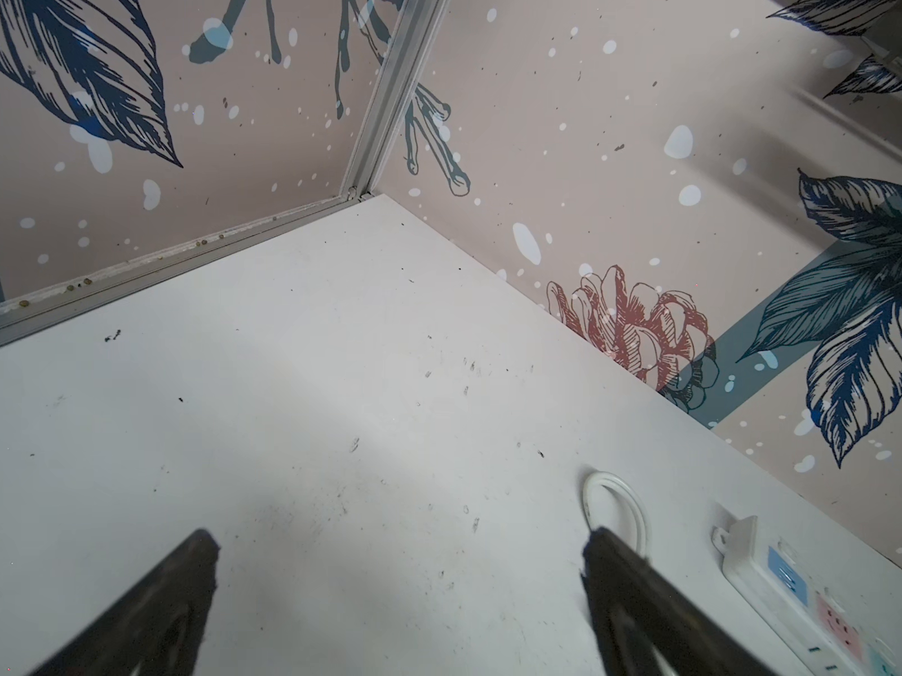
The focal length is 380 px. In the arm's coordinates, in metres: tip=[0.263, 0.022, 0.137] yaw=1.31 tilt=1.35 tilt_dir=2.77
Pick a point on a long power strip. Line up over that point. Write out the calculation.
Long power strip: at (834, 644)
Going straight down, the gripper lands at: (268, 666)
Error right in the picture ≈ 0.422 m
Error up in the picture ≈ 0.032 m
Picture right, in the arm's axes = (cos(yaw), sin(yaw)) = (cos(1.31), sin(1.31)) = (0.258, 0.966)
Picture up, in the arm's axes = (-sin(yaw), cos(yaw)) = (-0.966, 0.258)
Move = error right * picture right + error up * picture up = 0.422 * (0.258, 0.966) + 0.032 * (-0.966, 0.258) = (0.078, 0.416) m
Target = tip + move = (0.263, 0.022) + (0.078, 0.416) = (0.341, 0.438) m
Distance to move = sqrt(0.078^2 + 0.416^2) = 0.423 m
Already lined up (within 0.02 m)? 0.423 >= 0.02, so no
